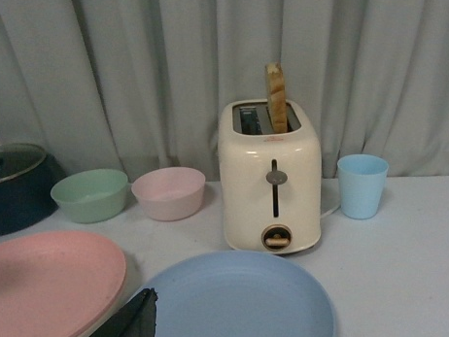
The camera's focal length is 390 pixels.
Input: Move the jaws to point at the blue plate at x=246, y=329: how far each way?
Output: 0.032 m to the left and 0.263 m down
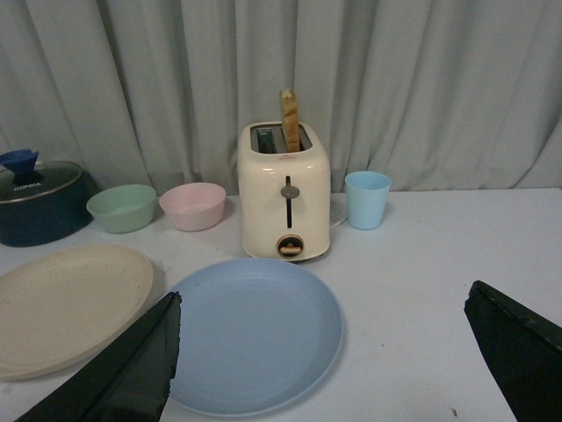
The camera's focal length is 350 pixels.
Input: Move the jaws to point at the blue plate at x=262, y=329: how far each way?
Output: 0.032 m to the left and 0.264 m down
